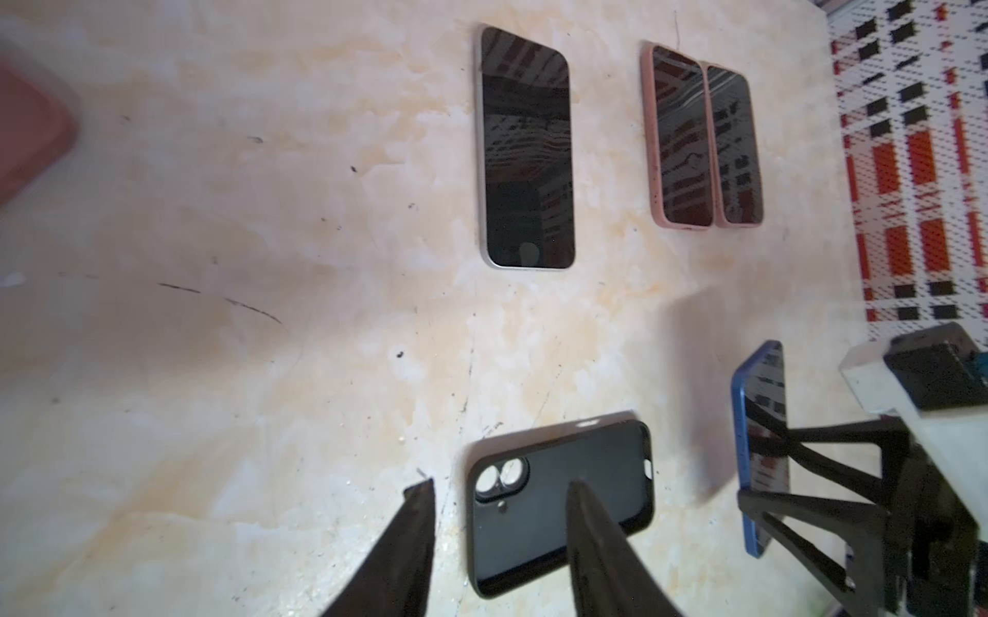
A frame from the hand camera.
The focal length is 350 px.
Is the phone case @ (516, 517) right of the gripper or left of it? The answer is right.
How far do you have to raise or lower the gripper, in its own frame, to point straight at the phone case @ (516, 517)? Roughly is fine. Move 5 inches down.
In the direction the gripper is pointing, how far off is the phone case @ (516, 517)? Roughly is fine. About 3 inches along the axis.
